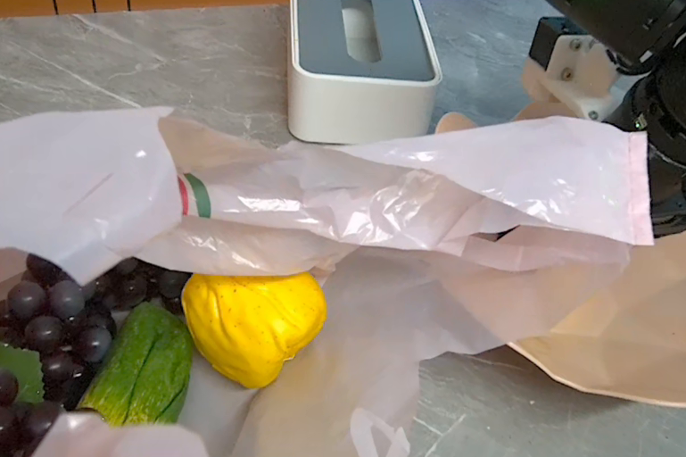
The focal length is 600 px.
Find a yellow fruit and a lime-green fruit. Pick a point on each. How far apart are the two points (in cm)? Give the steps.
Yellow fruit: at (255, 325), depth ~ 30.6 cm
Lime-green fruit: at (145, 368), depth ~ 29.4 cm
Difference in the image plane ~ 5.5 cm
Depth difference = 30.6 - 29.4 = 1.2 cm
Straight-line distance = sqrt(difference in the image plane**2 + depth difference**2) = sqrt(5.5**2 + 1.2**2) = 5.6 cm
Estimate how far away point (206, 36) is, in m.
0.603
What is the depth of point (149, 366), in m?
0.295
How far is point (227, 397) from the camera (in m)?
0.342
